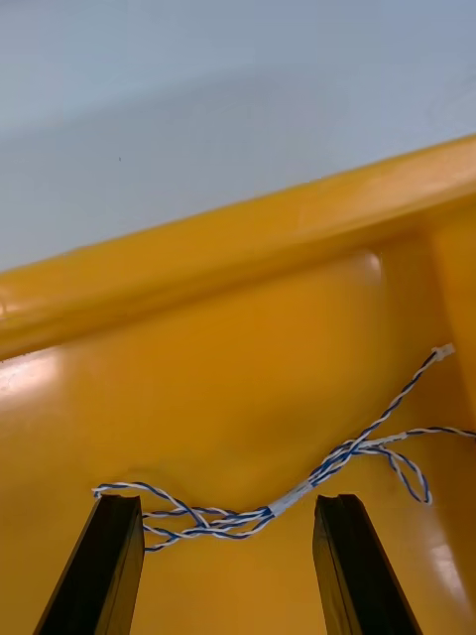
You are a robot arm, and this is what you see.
How far is pixel (297, 474) from me, looking through this camera? about 0.167 meters
How far is pixel (297, 629) from me, looking through this camera? about 0.171 meters
How far is pixel (98, 199) from me, looking through this camera? about 0.166 meters
How far is pixel (407, 55) from me, looking through this camera? about 0.173 meters
How far is pixel (86, 499) from me, looking through this camera? about 0.164 meters
